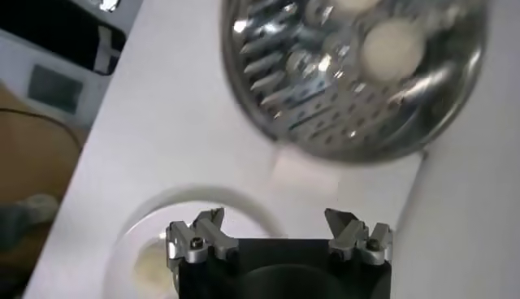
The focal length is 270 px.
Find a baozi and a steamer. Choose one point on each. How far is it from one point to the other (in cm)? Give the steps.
Baozi: at (392, 47), depth ≈ 34.1 cm
Steamer: at (326, 106), depth ≈ 35.1 cm
Gap in the image plane ≈ 11.1 cm
Depth gap = 35.1 − 34.1 = 1.0 cm
Straight-line distance = √(gap in the image plane² + depth gap²) = √(11.1² + 1.0²) = 11.1 cm
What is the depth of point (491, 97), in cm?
53.9
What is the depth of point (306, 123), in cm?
34.9
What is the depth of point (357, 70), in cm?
35.3
